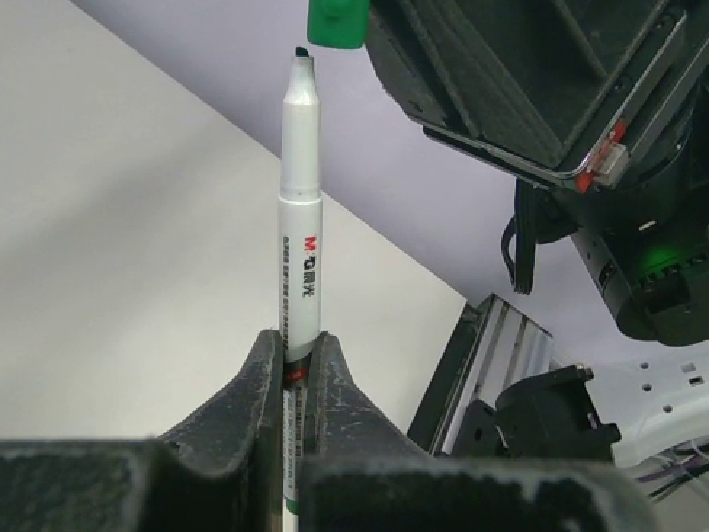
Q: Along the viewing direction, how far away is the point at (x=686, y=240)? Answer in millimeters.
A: 248 millimeters
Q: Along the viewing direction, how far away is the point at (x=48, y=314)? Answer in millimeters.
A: 415 millimeters
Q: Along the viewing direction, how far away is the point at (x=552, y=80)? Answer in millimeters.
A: 142 millimeters
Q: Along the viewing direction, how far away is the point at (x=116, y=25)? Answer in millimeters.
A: 763 millimeters
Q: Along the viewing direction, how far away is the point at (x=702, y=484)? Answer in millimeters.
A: 695 millimeters
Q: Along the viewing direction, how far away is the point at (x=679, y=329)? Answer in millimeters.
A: 263 millimeters
